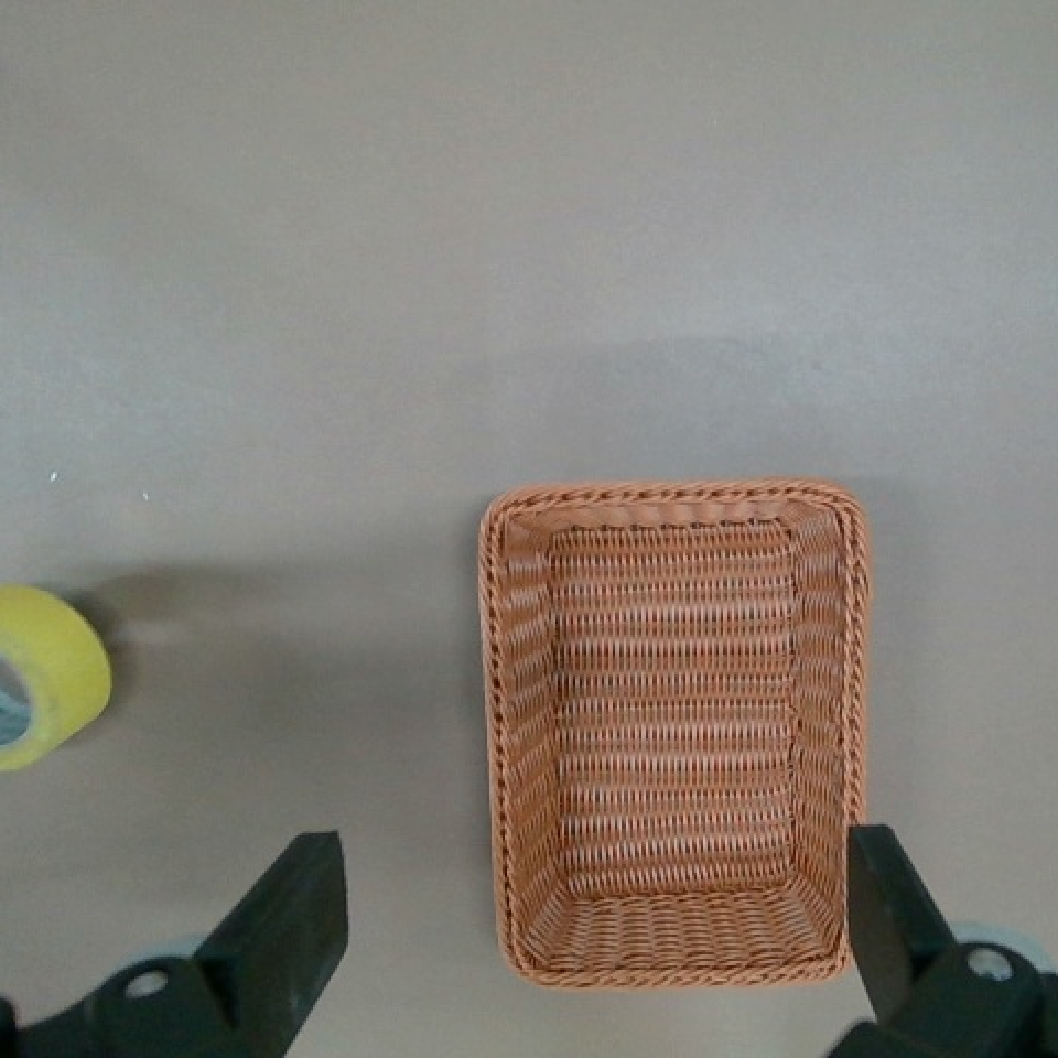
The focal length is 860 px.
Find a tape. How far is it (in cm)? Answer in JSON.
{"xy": [23, 673], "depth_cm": 52.3}
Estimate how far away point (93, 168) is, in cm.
56.4
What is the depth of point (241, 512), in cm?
59.1
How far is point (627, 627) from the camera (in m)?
0.59
